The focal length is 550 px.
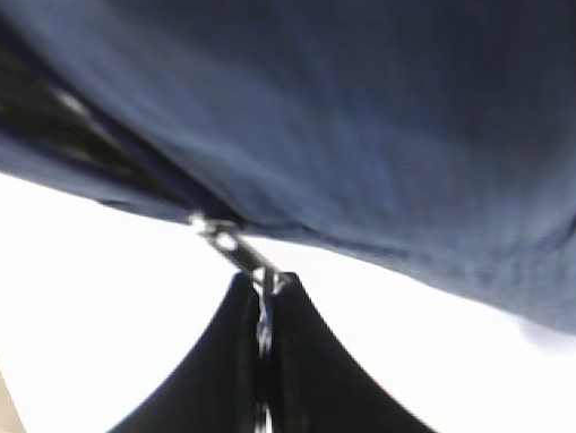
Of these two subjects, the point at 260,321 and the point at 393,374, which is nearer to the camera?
the point at 260,321

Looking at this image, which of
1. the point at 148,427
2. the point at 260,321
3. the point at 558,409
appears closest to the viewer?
the point at 148,427

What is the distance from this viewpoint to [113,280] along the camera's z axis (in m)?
0.225

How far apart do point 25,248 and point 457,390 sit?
0.196 metres

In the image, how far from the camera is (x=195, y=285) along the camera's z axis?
20.6cm

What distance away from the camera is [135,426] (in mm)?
67

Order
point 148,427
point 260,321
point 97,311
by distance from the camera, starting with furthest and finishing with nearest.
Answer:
point 97,311, point 260,321, point 148,427

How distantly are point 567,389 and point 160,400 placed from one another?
117 mm

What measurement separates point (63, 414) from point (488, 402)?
15.9 cm

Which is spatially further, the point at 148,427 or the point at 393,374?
the point at 393,374

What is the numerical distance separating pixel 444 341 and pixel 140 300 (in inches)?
4.53

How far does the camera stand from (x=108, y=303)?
0.734 ft

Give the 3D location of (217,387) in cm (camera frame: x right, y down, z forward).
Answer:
(-1.0, 2.3, 7.7)

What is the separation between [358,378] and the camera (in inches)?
3.15

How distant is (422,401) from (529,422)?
0.027 meters

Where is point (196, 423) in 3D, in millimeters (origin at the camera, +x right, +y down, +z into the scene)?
(-11, 25, 68)

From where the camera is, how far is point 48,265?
0.244 meters

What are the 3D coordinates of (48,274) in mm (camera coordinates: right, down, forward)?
(-106, 26, 243)

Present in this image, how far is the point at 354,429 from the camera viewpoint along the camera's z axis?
2.65 inches

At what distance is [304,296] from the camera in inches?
4.14

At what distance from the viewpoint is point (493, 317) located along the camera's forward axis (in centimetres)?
15.9

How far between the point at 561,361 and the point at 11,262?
8.90 inches
